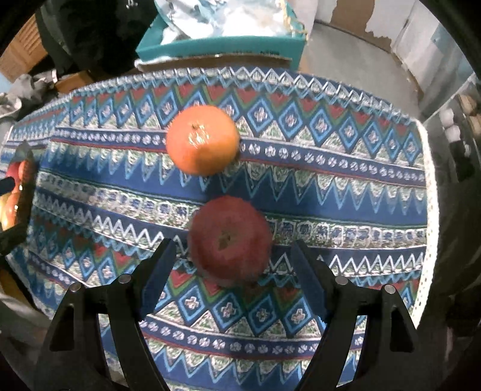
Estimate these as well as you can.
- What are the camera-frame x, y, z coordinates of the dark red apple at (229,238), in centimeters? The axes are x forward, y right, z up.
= 12.0, -0.2, -2.9
